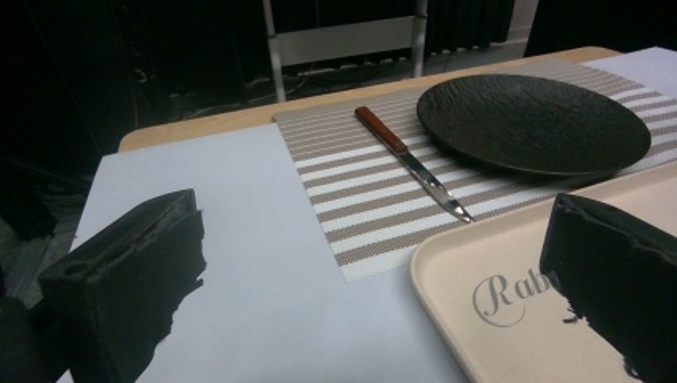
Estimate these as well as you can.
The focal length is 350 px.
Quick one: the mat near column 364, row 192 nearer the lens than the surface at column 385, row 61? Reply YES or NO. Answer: YES
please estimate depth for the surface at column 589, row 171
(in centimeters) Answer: 27 centimeters
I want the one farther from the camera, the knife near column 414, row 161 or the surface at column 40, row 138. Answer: the surface at column 40, row 138
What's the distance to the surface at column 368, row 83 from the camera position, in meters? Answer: 2.04 meters
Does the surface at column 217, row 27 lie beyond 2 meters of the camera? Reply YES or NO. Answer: NO
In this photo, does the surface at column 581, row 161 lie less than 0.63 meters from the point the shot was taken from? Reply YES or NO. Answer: YES
